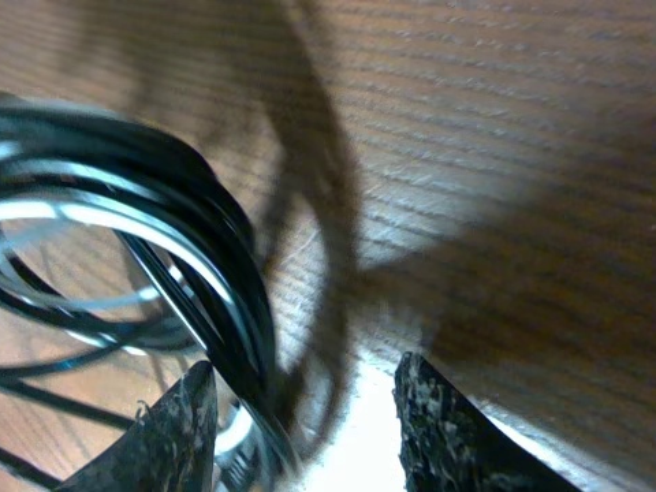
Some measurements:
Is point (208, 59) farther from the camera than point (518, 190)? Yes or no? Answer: Yes
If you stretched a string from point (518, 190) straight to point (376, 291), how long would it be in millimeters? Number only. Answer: 38
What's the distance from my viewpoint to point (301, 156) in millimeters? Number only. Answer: 110
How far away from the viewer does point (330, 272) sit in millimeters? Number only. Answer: 111
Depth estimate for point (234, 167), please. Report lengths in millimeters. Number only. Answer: 122
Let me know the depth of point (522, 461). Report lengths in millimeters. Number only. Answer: 61
